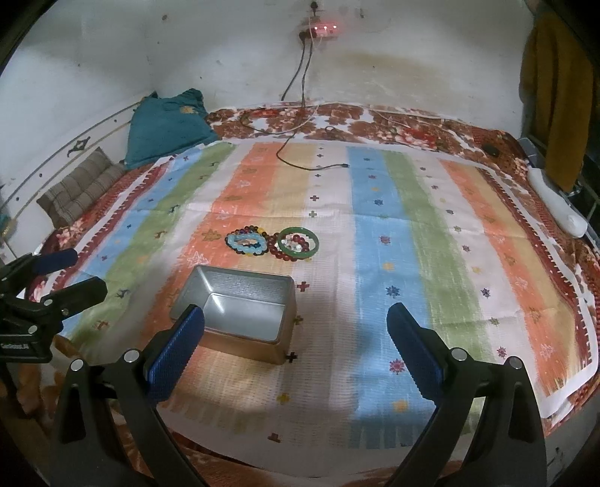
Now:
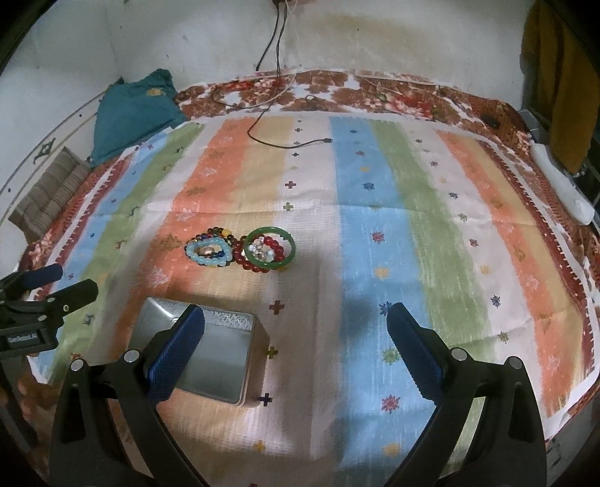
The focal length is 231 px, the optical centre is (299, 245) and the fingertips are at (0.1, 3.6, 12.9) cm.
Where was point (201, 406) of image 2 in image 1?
[231, 364]
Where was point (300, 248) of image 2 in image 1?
[323, 245]
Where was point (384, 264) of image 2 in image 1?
[390, 260]
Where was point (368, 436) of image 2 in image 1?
[379, 392]
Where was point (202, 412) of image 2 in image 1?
[231, 369]
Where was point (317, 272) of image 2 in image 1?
[336, 262]
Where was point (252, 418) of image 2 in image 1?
[278, 373]
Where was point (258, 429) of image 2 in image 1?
[283, 383]
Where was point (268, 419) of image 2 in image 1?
[293, 374]
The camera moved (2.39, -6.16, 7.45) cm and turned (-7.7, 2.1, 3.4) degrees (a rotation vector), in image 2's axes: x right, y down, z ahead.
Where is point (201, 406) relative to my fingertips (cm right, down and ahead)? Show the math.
In image 1: (231, 364)
Lens distortion: too large to triangulate
Estimated depth ~ 19.7 cm
Right of the camera ~ -11.1 cm
Down from the camera ~ 18.3 cm
From the fingertips = (right, down, depth) - fingertips = (-11.1, 18.3, 19.7) - (0.1, 3.6, 12.9) = (-11.2, 14.7, 6.8) cm
Would closing now pinch that exact spot? no
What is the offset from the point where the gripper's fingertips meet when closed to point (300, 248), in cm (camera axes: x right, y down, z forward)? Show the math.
In image 1: (323, 245)
Lens distortion: small
With the camera's turn undone = (323, 245) rotated by (7.7, -2.1, -3.4) degrees = (314, 213)
Shift in y = 213 - 248 = -35 px
Pixels from centre = 213 - 245 = -32 px
Depth = (focal length * move down - pixels from centre * move ahead) / shift = (231 * (-6.16) - (-32) * 7.45) / (-35) = (-1422.96 - (-238.4)) / (-35) = -1184.56 / (-35) = 33.8 cm
Right of the camera = (x - centre x) * depth / focal length = (300 - 299) * 33.8 / 231 = 0.1 cm
Down from the camera = (y - centre y) * depth / focal length = (248 - 245) * 33.8 / 231 = 0.4 cm
From the fingertips = (right, down, depth) - fingertips = (0.1, 0.4, 33.8) - (0.1, 3.6, 12.9) = (0.0, -3.2, 20.9) cm
Would closing now pinch that exact spot? no
